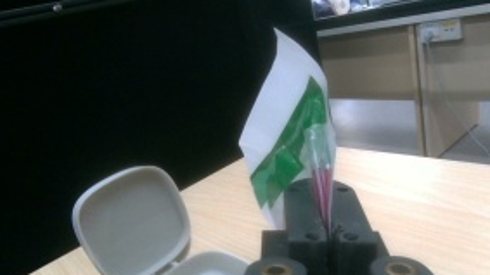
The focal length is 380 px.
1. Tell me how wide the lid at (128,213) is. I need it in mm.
75 mm
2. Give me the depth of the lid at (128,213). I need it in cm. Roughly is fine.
26 cm
